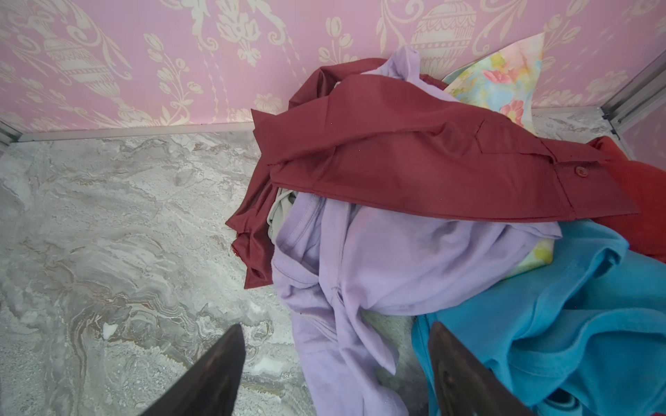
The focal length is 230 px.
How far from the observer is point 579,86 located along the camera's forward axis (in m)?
0.38

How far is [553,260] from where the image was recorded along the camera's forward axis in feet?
0.72

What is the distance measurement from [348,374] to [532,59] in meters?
0.43

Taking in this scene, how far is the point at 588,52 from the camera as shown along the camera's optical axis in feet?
1.08

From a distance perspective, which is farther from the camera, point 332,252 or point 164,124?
point 164,124

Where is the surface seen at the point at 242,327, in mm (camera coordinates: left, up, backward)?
(116, -148, -294)

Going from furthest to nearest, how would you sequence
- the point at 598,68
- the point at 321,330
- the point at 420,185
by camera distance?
1. the point at 598,68
2. the point at 321,330
3. the point at 420,185

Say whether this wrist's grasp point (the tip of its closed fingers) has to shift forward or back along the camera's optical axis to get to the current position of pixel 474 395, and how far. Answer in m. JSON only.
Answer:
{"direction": "back", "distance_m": 0.030}

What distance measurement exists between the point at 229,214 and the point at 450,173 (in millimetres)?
313

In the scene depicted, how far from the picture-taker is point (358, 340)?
21.9cm

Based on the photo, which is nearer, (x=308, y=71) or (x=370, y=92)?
(x=370, y=92)

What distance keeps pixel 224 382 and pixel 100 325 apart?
374 millimetres

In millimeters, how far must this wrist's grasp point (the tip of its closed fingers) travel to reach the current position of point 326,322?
173

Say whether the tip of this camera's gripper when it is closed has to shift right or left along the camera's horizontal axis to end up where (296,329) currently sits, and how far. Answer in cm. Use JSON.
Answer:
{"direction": "left", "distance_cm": 4.2}

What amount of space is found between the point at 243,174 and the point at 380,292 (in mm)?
288

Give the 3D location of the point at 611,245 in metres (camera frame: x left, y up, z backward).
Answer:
(-0.217, -0.032, -0.182)

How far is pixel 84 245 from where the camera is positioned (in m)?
0.36

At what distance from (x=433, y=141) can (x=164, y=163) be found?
44.8 centimetres

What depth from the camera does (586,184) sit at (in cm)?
23.4

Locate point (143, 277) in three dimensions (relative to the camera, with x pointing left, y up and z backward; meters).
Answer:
(0.274, -0.101, -0.334)

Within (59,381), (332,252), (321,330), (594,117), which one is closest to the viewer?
(332,252)

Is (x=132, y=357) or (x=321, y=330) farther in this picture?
(x=132, y=357)

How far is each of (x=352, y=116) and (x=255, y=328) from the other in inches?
10.34

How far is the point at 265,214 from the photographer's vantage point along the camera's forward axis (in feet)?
0.93

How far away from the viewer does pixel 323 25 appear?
0.31 metres

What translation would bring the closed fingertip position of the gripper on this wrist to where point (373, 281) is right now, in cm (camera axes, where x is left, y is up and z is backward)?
(-3.8, -2.0, -12.7)

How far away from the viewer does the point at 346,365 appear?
9.83 inches
